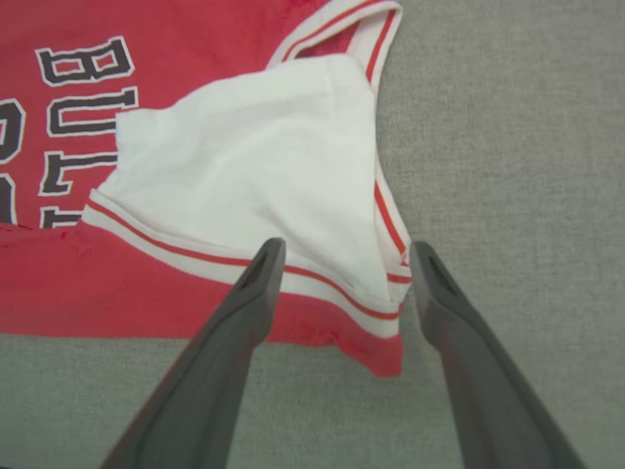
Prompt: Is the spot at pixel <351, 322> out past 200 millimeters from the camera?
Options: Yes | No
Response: No

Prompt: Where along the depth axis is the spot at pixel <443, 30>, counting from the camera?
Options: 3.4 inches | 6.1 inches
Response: 6.1 inches

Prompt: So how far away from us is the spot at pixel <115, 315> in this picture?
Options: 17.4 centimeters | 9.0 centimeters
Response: 17.4 centimeters

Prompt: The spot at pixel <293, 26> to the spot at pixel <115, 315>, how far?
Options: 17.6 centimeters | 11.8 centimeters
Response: 17.6 centimeters

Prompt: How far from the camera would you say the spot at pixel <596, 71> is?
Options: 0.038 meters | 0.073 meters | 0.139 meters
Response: 0.139 meters

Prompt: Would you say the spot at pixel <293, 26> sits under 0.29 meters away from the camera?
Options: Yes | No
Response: Yes

